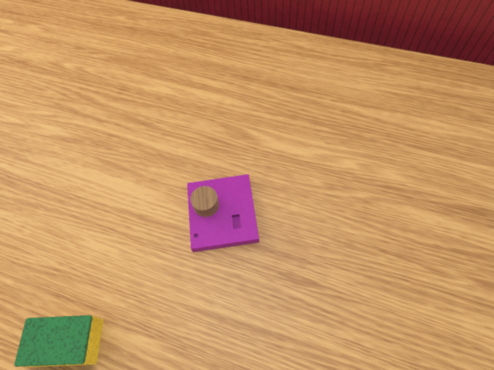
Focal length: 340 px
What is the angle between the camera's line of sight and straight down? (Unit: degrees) 28
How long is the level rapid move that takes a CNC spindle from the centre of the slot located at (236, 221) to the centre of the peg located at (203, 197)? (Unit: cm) 5.5
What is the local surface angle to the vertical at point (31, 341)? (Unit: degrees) 90
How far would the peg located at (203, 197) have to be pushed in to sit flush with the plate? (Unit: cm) 2.5
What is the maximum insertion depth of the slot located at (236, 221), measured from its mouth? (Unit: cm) 0.9
